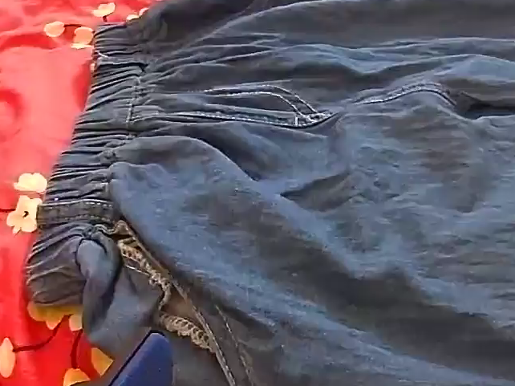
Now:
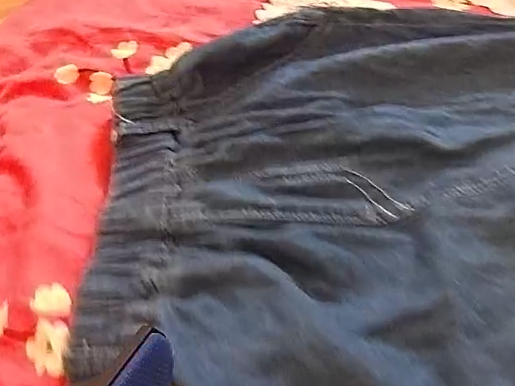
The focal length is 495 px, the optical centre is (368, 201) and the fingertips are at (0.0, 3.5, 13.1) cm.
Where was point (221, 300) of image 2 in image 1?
[165, 167]
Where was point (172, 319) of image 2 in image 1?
[125, 176]
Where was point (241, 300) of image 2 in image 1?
[181, 167]
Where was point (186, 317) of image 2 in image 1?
[137, 175]
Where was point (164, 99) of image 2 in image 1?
[135, 40]
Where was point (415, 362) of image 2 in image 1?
[319, 217]
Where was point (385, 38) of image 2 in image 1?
out of view
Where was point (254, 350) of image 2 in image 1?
[187, 195]
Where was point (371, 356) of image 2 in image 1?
[282, 206]
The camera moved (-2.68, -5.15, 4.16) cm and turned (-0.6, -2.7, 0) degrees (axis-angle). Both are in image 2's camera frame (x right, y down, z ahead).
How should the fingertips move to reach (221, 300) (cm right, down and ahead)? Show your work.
In image 1: (165, 167)
Lens distortion: large, but it mostly cancels out here
Without the rotation = (165, 167) rotated by (0.6, 2.7, 0) degrees = (192, 162)
Parallax in y = 162 - 300 = -138 px
Pixels from centre = 162 - 201 = -39 px
Depth = (focal length * move down - pixels from centre * move ahead) / parallax = (495 * (-5.15) - (-39) * 4.16) / (-138) = (-2549.25 - (-162.24)) / (-138) = -2387.01 / (-138) = 17.3 cm
Right of the camera ≈ -5.4 cm
Down from the camera ≈ 3.6 cm
Offset = (right, down, depth) - fingertips = (-5.4, 3.6, 17.3) - (0.0, 3.5, 13.1) = (-5.4, 0.1, 4.2) cm
Between the fingers? no
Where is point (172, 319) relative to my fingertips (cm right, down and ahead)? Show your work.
In image 1: (125, 176)
Lens distortion: too large to triangulate
Depth by eye ≈ 15.2 cm
Right of the camera ≈ -6.5 cm
Down from the camera ≈ 3.9 cm
Offset = (right, down, depth) - fingertips = (-6.5, 3.9, 15.2) - (0.0, 3.5, 13.1) = (-6.5, 0.4, 2.1) cm
Between the fingers? no
